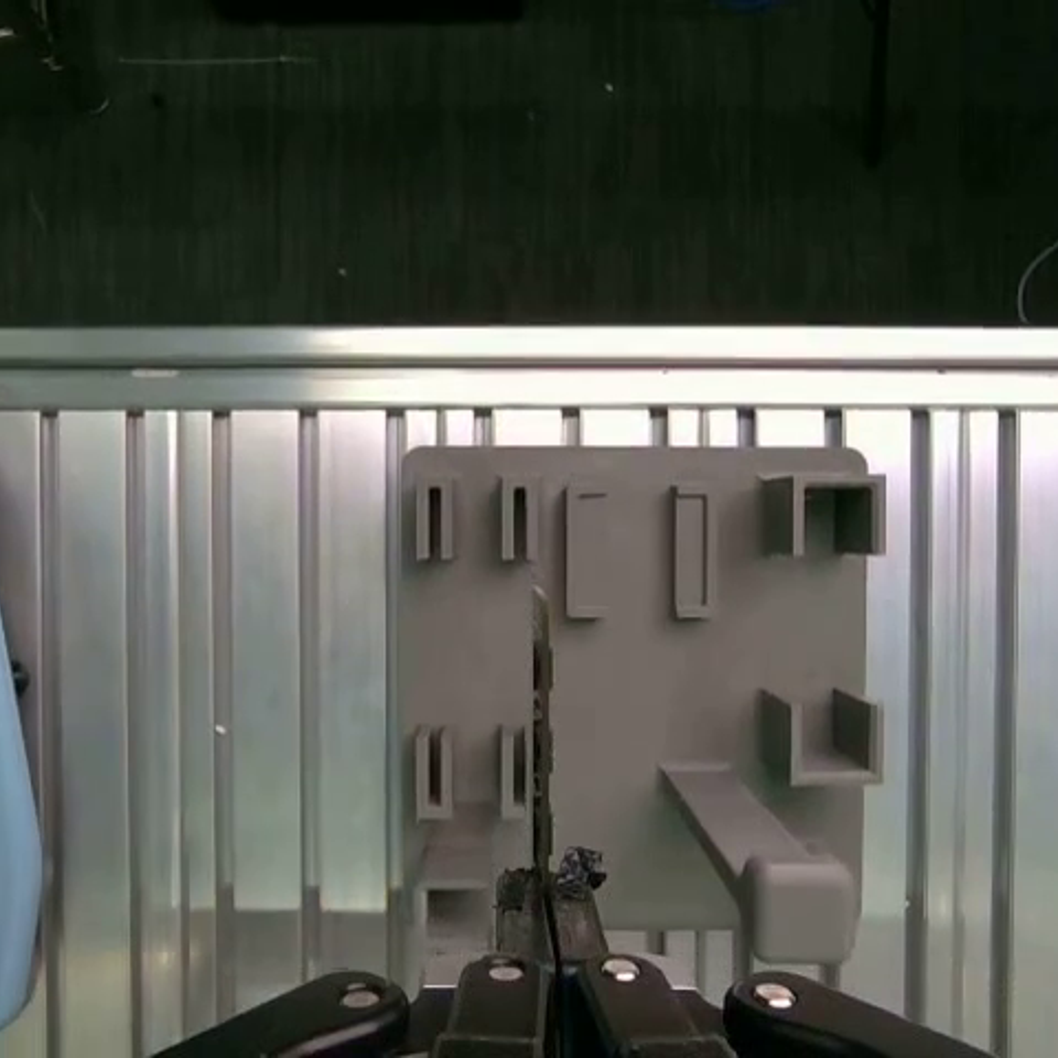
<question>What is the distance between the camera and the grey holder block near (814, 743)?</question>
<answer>approx. 15.1 inches</answer>
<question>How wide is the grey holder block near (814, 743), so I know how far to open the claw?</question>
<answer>approx. 2.0 inches</answer>
